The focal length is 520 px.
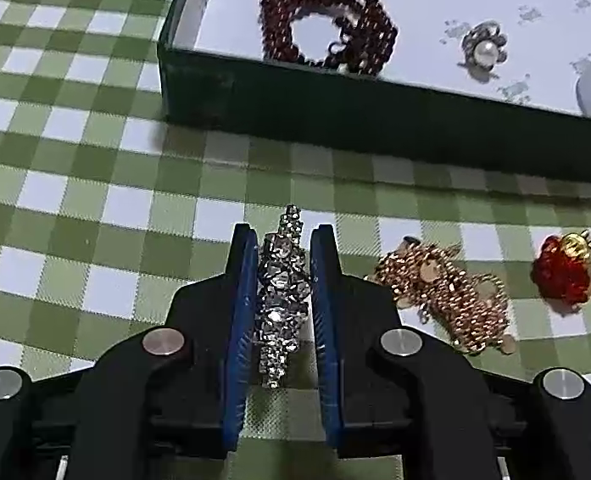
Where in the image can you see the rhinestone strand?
(282, 296)

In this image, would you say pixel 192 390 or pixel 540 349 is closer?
pixel 192 390

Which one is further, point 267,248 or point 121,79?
point 121,79

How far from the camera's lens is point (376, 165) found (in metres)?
0.18

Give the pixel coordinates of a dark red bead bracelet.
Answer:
(327, 29)

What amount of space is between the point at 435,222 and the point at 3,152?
14.8 cm

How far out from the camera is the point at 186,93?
160 mm

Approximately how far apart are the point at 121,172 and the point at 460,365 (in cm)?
12.3

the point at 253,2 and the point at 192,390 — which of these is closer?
the point at 192,390

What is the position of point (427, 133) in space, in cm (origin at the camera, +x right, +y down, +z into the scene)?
(4.5, -3.5, 17.0)

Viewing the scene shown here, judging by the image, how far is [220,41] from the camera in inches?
7.72

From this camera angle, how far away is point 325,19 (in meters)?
0.21

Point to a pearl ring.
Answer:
(484, 50)

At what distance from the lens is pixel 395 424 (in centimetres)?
7.4

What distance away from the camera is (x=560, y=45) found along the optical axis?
0.778ft

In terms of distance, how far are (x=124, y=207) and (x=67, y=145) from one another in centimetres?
3.2

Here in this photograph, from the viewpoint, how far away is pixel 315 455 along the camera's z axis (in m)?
0.13

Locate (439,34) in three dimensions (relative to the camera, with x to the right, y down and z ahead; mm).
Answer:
(68, -93, 222)

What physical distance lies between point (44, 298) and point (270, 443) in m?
0.07

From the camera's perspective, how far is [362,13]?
0.638 ft

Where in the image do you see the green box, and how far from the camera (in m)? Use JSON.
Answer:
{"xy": [454, 131], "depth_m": 0.167}
